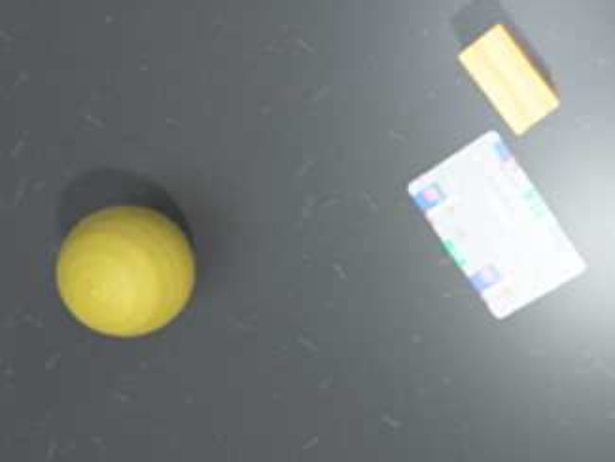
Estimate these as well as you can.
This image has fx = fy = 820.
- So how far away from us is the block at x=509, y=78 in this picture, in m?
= 0.357
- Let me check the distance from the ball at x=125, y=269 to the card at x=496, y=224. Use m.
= 0.183
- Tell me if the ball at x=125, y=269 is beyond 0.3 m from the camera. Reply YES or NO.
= YES
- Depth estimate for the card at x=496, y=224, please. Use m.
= 0.411
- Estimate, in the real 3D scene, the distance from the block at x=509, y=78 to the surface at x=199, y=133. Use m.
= 0.169
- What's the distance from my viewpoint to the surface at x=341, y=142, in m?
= 0.422
